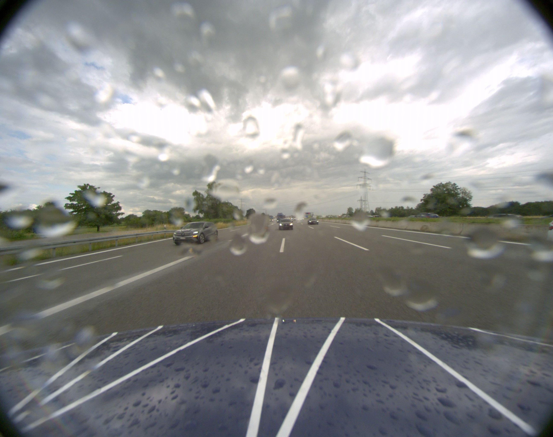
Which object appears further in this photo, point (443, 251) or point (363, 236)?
point (363, 236)

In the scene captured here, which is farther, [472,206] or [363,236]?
[472,206]

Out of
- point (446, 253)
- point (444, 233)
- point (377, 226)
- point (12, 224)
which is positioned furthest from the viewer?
point (12, 224)

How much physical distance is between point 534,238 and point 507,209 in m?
1.19

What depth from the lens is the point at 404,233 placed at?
15.6 m

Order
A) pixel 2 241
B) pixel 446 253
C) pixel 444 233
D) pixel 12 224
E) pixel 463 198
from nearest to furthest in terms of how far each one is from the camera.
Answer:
pixel 446 253
pixel 444 233
pixel 2 241
pixel 12 224
pixel 463 198

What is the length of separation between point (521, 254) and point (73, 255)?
19.4m

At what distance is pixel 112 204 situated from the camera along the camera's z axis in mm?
39322

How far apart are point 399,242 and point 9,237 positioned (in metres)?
30.9

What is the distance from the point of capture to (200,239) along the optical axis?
41.6ft

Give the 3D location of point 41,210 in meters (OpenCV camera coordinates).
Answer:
(-55.50, -2.35, 45.65)

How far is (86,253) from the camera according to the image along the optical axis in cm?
1175

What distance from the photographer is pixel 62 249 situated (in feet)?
33.7

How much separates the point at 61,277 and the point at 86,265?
2.05 m

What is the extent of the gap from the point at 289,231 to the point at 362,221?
47.8 feet

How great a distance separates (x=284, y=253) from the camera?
29.4 feet

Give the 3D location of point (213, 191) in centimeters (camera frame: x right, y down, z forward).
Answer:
(-2598, -1182, 7844)

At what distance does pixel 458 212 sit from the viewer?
66194 millimetres

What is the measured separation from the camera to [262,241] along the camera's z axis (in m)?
14.5

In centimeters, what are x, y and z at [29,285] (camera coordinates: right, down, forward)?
(-724, 189, 567)

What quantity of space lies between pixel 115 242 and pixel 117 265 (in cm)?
808

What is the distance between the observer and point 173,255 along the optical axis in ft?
31.5

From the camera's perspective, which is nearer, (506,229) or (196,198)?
(506,229)
